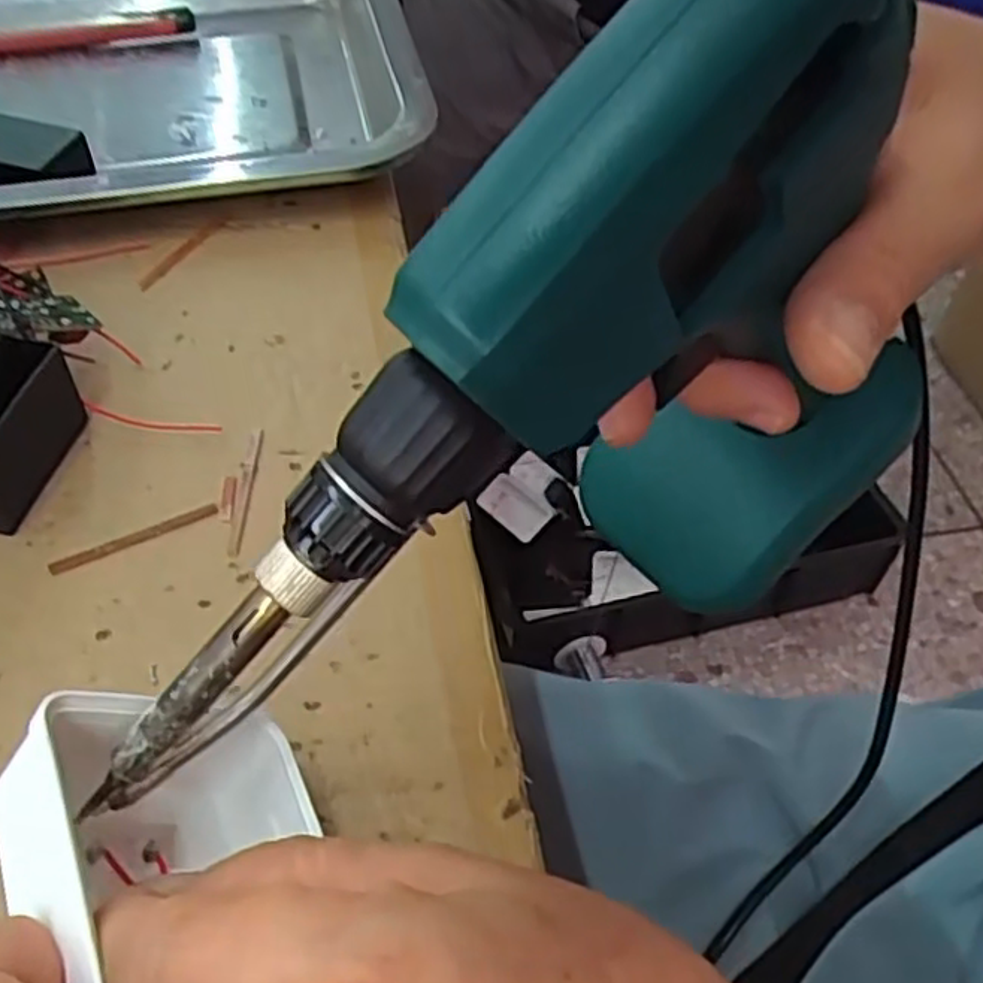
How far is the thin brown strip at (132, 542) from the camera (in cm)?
25.4
